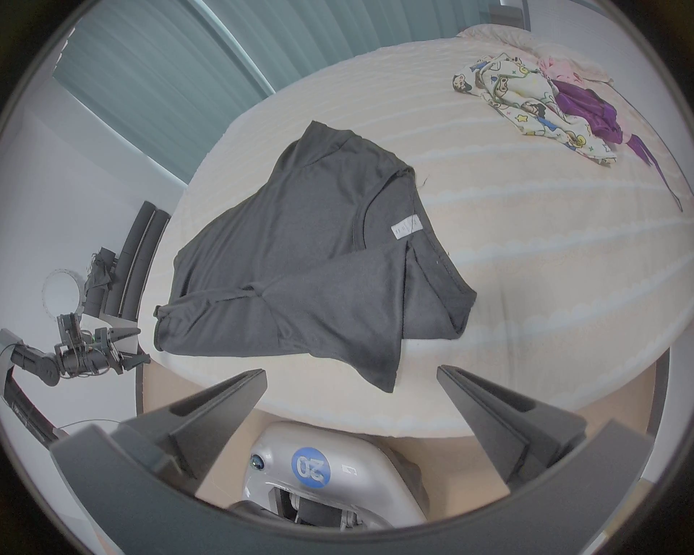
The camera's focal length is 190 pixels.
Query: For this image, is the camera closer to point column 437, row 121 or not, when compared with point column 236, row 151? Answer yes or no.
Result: yes
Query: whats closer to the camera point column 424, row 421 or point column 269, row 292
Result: Point column 424, row 421 is closer.
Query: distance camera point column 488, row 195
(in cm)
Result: Point column 488, row 195 sits about 17.3 cm away.
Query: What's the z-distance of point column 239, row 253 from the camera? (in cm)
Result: Roughly 29.1 cm.
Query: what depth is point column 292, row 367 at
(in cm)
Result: That's 19.1 cm.
